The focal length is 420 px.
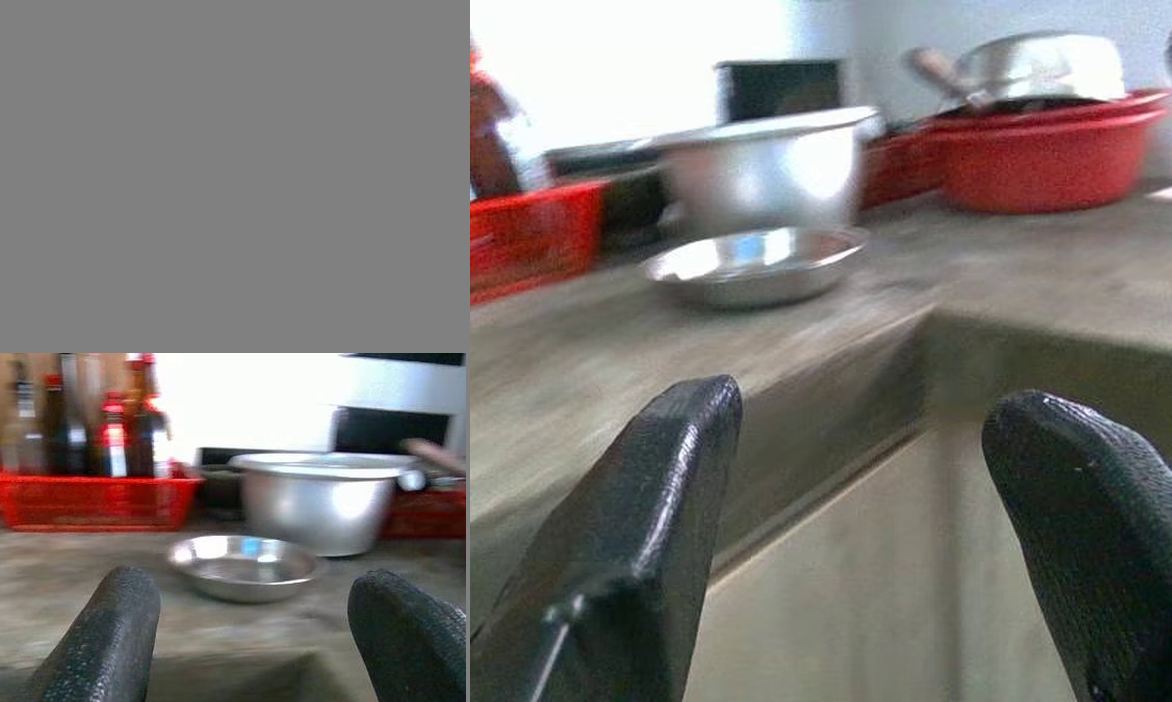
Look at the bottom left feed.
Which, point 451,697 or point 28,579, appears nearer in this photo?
point 451,697

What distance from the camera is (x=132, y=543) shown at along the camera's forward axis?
57.8 cm

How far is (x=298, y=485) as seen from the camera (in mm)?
492

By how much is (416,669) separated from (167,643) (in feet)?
0.928

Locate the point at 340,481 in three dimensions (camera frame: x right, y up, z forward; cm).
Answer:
(12.2, 5.2, 48.7)

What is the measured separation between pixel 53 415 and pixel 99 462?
0.093m

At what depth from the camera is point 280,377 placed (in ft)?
2.777

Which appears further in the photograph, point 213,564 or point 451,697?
point 213,564

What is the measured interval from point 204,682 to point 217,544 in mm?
212

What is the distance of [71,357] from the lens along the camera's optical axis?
1.974ft

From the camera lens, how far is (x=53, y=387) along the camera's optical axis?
0.638 meters

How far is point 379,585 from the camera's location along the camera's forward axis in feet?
0.290

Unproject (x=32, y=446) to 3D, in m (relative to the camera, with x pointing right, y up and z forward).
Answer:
(-0.285, 0.114, 0.591)

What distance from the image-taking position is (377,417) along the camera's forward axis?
90.8 cm

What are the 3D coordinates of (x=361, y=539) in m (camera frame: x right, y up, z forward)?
(0.160, -0.016, 0.534)

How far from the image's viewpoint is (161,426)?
62.1 cm

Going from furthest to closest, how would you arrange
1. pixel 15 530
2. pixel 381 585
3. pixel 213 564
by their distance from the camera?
pixel 15 530
pixel 213 564
pixel 381 585

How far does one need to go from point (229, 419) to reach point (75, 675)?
820 mm

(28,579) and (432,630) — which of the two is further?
(28,579)

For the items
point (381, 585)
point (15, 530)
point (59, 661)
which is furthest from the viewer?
point (15, 530)

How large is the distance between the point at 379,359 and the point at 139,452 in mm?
551

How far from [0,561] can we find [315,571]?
35.2 centimetres

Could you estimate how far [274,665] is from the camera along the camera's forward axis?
338 millimetres
